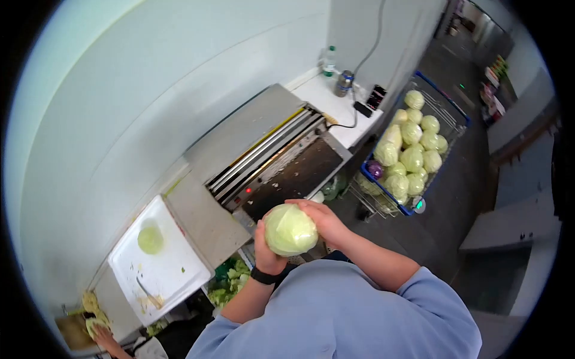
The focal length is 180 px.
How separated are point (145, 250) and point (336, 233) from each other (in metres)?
0.797

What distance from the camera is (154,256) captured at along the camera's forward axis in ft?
1.962

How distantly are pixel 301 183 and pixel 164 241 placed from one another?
629mm

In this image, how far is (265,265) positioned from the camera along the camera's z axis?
0.342 metres

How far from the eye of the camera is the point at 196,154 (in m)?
0.723

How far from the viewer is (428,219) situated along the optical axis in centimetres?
204.9

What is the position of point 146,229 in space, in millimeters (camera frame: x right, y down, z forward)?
(-612, 239, 611)

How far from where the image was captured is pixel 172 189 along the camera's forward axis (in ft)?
2.426

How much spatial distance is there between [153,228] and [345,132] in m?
0.989

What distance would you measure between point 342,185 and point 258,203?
0.928 m

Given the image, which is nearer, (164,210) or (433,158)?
(164,210)

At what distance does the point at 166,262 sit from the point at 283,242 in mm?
639

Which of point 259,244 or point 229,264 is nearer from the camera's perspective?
point 259,244

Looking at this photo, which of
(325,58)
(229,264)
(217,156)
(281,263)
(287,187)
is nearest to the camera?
(281,263)

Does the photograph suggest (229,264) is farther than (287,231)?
Yes

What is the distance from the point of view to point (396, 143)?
0.822 metres

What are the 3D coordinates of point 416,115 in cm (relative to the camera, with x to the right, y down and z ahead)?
(79.3, -35.9, 87.0)

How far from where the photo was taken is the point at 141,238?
596 millimetres

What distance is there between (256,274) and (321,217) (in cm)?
18.2

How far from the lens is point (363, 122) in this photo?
2.774 ft

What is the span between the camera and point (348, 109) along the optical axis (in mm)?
874

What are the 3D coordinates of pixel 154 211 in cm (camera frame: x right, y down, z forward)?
(-59.6, 16.7, 66.9)

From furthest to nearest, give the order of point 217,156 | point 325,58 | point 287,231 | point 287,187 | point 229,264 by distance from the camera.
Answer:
point 229,264 > point 325,58 > point 217,156 > point 287,187 > point 287,231
